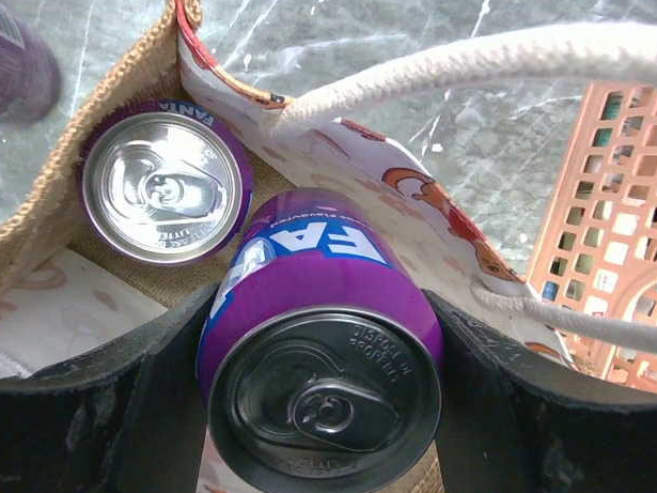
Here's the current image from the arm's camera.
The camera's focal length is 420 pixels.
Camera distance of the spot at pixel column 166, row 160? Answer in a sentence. It's 14.9 centimeters away.
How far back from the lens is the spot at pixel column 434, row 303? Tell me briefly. 13.3 centimeters.
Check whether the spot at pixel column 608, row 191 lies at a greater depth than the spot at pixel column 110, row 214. yes
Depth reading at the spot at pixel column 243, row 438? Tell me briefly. Maybe 10.2 centimeters.
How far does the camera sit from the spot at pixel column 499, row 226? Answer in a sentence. It's 33.5 centimeters away.
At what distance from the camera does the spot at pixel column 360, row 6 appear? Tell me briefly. Somewhere near 26.8 centimeters.
